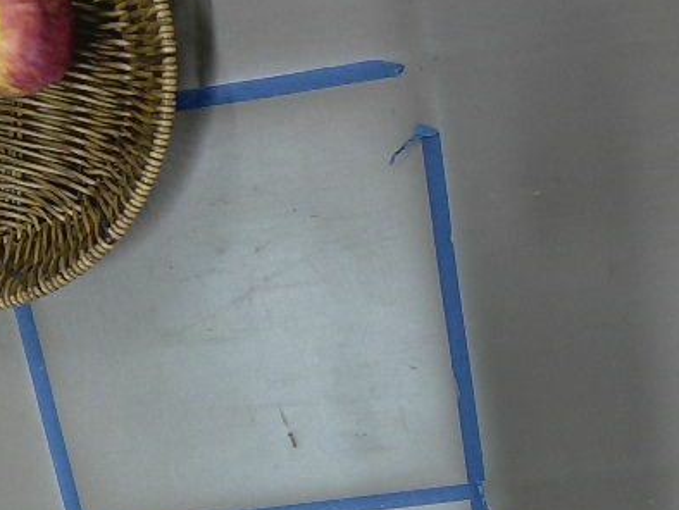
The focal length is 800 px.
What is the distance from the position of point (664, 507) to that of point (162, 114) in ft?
1.103

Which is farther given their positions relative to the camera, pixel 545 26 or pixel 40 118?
pixel 40 118

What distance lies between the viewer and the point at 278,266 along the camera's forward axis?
1.418 ft

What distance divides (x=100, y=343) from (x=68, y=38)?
6.34 inches

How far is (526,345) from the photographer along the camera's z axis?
0.422m

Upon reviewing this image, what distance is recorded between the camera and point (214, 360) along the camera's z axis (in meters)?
0.445

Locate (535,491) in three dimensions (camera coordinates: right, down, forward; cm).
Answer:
(10.9, 13.3, 43.3)

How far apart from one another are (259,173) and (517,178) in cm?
13.4

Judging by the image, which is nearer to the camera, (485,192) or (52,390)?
(485,192)

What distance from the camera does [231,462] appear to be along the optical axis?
0.453m

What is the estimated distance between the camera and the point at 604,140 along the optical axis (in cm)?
40.1

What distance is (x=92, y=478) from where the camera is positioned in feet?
1.525

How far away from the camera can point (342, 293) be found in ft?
1.412

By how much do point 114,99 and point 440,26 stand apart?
16.8 centimetres

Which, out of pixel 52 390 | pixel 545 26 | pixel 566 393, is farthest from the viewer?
pixel 52 390

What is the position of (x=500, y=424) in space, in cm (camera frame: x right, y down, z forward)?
(8.9, 9.4, 43.0)

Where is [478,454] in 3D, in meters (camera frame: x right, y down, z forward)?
(0.077, 0.111, 0.434)

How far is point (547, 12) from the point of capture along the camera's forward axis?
1.299 feet

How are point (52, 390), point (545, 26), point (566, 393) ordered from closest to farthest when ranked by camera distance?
point (545, 26) → point (566, 393) → point (52, 390)

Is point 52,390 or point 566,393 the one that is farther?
point 52,390

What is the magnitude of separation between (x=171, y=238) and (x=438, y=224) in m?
0.142

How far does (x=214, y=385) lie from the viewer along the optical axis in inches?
17.60

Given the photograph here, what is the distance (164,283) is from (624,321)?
0.248 metres
